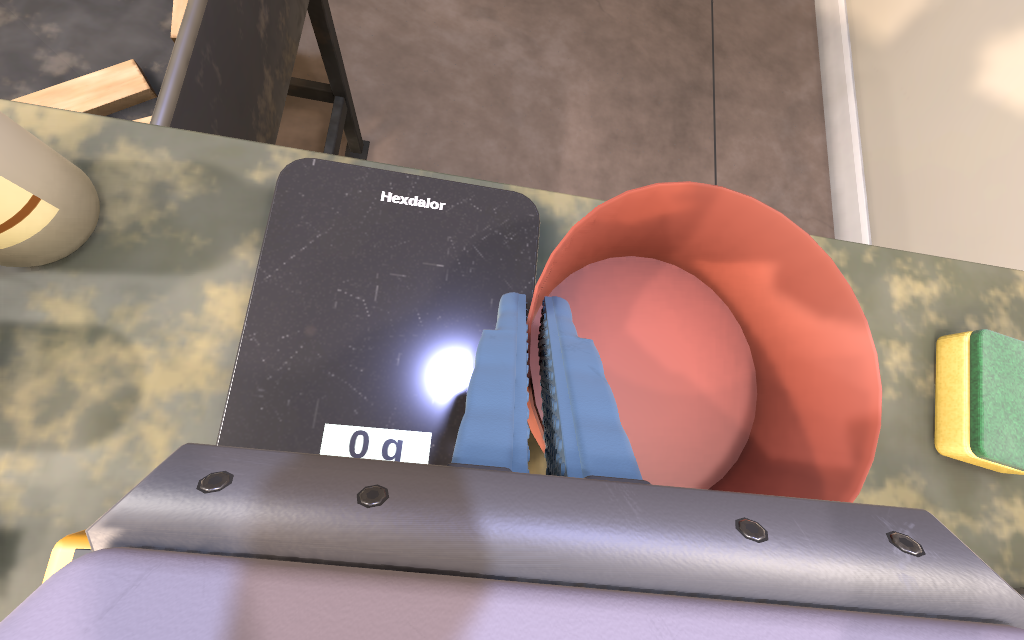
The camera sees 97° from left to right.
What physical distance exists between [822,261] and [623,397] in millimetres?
113

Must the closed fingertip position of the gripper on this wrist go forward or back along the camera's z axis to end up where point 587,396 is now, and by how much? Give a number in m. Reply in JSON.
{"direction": "back", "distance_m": 0.085}

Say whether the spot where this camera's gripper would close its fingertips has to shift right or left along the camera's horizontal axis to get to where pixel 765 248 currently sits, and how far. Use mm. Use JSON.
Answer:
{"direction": "right", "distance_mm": 117}

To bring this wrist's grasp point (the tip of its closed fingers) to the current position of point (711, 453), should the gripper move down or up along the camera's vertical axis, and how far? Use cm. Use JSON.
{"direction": "down", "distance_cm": 7.2}

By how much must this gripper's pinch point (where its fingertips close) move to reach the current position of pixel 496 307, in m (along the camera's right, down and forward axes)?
(-0.019, -0.008, 0.081)

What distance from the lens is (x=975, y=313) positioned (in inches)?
14.82

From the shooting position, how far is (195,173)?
0.294 m

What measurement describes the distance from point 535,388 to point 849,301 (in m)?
0.151

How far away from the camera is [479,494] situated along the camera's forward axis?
72mm

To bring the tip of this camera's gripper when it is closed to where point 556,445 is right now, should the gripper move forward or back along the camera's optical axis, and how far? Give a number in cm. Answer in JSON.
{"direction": "back", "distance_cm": 9.7}

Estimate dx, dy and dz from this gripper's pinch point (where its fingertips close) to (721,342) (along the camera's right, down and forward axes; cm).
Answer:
(11.1, 1.3, 5.2)

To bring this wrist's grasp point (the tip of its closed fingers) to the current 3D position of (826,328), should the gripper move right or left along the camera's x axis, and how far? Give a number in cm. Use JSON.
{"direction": "right", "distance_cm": 14.3}

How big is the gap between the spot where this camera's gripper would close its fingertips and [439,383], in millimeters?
92

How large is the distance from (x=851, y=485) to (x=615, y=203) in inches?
6.02

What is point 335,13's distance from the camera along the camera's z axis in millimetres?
1242

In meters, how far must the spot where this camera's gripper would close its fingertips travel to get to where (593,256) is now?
0.063

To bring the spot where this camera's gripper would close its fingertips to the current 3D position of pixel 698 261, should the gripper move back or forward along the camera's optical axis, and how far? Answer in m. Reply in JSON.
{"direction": "forward", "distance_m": 0.047}

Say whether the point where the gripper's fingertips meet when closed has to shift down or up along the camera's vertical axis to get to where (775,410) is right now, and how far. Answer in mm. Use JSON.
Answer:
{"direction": "down", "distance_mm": 49}

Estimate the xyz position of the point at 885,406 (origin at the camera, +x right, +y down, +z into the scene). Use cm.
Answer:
(28.2, 6.5, 34.3)

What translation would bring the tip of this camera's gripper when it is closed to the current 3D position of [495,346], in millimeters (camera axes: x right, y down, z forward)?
(-15, 9, -60)
